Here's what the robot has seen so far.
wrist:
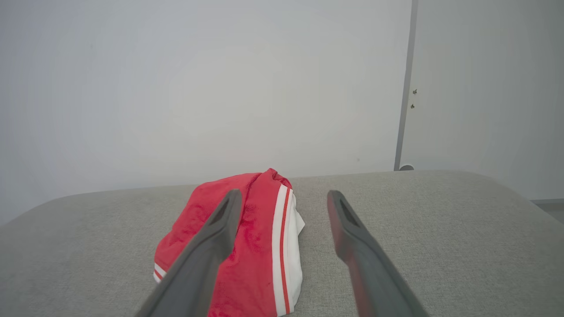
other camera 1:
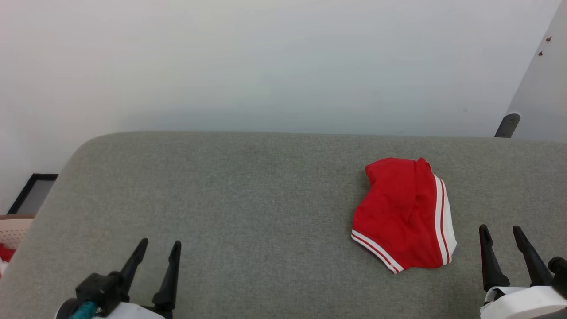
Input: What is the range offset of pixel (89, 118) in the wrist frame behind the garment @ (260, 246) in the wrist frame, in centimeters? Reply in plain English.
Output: Something like 40.3 centimeters.
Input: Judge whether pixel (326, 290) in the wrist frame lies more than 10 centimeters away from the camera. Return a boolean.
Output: True
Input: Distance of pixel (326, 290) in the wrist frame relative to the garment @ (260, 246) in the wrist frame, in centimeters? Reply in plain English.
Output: Somewhere around 8.6 centimeters.
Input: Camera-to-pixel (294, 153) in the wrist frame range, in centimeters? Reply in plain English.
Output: Approximately 63.6 centimeters.
